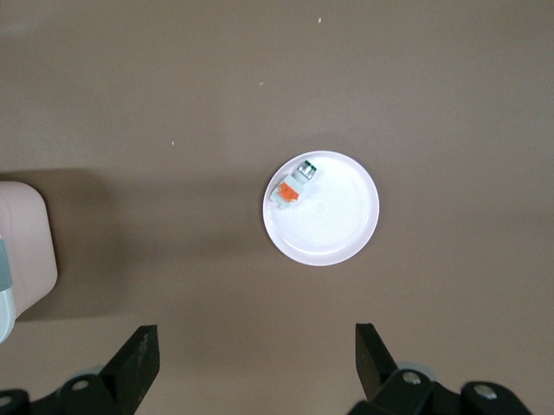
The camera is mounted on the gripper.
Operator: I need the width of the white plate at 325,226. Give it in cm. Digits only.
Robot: 18.5
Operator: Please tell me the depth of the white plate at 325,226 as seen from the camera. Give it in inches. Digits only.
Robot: 21.8
